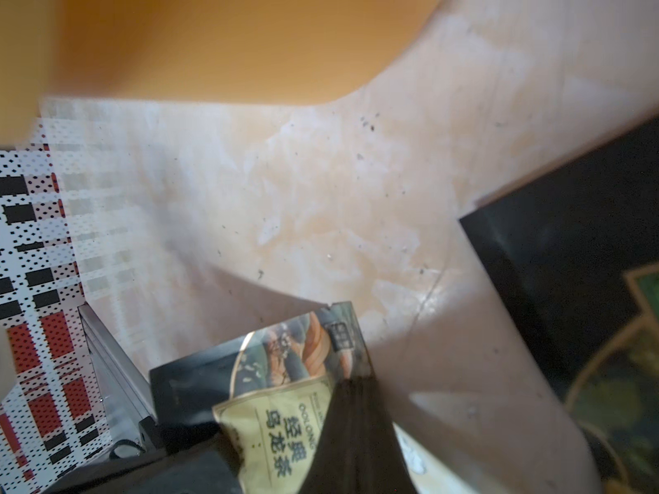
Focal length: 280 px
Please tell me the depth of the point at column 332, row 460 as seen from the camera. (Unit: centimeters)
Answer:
6.3
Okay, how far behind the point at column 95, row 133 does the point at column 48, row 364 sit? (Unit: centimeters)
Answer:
20.2
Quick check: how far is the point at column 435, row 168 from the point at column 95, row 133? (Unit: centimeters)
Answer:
26.3
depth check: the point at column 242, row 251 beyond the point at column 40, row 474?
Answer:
no
